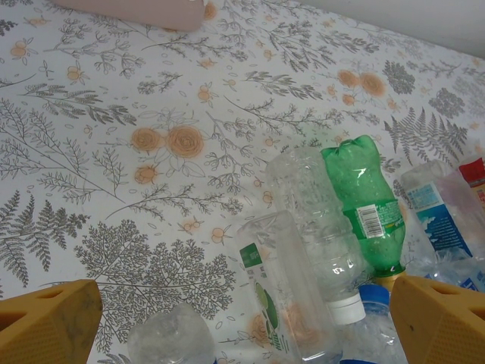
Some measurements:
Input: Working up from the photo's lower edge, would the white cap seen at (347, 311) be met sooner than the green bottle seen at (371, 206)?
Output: Yes
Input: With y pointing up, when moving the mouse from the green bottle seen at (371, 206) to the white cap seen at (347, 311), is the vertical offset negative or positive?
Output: Negative
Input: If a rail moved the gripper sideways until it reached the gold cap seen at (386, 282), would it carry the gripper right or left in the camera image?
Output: Right
